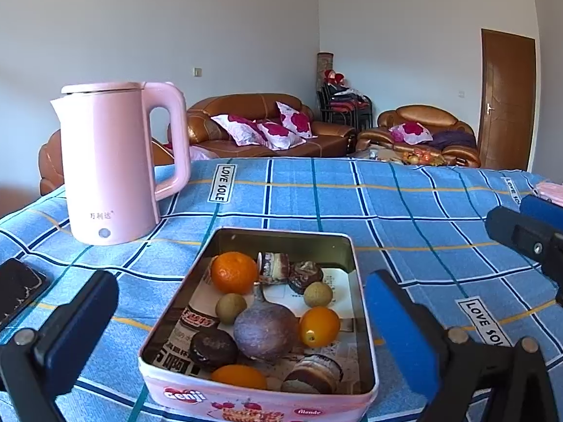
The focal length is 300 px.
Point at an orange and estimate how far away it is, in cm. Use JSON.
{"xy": [233, 271], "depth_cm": 27.5}
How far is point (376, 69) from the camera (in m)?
3.842
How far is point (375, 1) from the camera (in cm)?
351.5
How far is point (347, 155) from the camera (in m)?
3.214
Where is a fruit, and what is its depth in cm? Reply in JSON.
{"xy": [247, 376], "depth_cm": 15.9}
